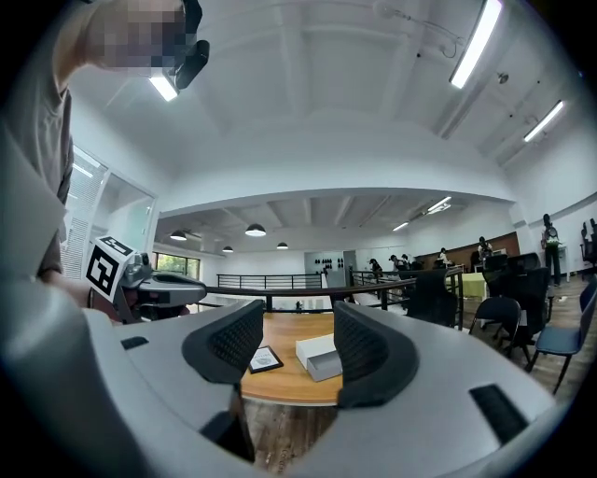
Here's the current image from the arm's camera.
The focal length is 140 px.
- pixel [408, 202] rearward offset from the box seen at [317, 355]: 11.2 feet
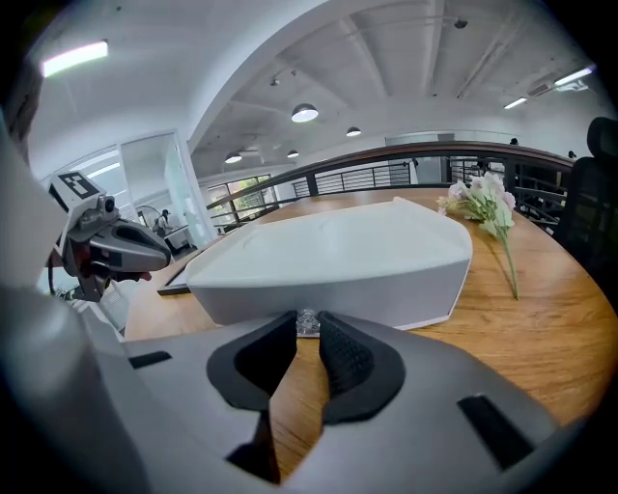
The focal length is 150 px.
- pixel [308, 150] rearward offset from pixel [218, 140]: 5.3 feet
